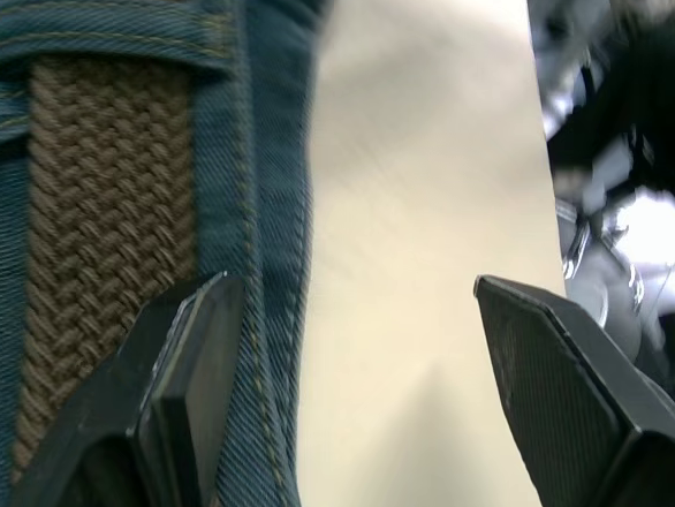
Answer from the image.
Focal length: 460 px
Question: 61 mm — is point (249, 186) closer than that to the camera? Return a boolean.
Answer: false

Question: depth of point (65, 347)
Answer: approximately 80 mm

Question: At what distance from the camera does point (123, 252) appear?
Answer: approximately 87 mm

Question: Report the depth value at point (162, 280).
Answer: approximately 89 mm

Question: Find the depth of point (141, 52).
Answer: approximately 96 mm

